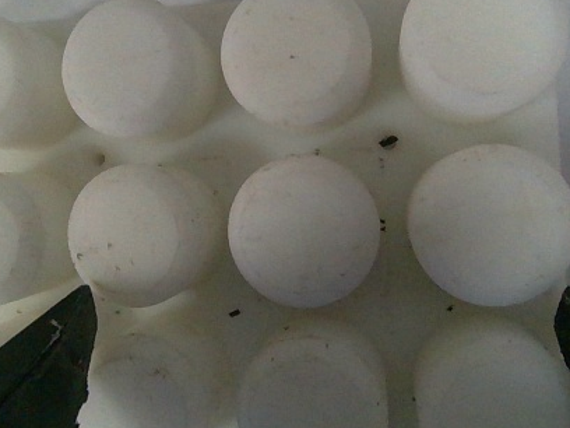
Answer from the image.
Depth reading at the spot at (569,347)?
9.8 cm.

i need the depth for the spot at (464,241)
8.7 cm.

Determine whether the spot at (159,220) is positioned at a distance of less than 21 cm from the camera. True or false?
True.

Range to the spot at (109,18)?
9.6 cm.

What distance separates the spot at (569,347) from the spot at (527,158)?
3.6 cm.

